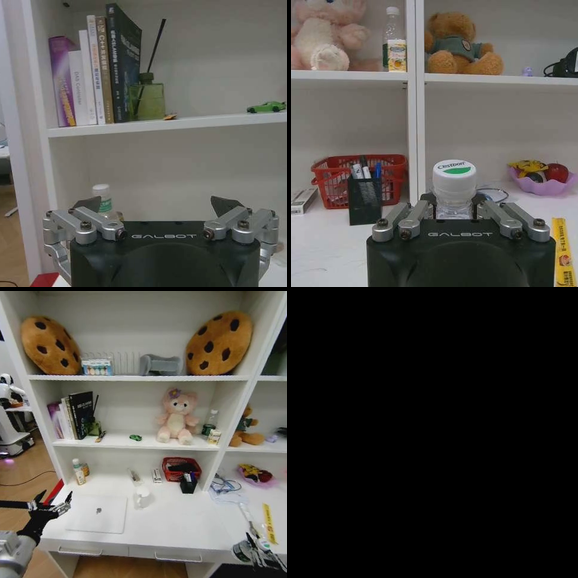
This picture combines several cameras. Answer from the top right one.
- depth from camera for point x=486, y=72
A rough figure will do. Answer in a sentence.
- Its depth is about 0.60 m.
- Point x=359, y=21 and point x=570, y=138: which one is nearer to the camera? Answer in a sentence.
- Point x=359, y=21 is nearer the lens.
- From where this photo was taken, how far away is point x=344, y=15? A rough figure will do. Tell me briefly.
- Around 0.62 m.
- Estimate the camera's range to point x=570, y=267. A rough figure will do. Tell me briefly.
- About 0.38 m from the camera.
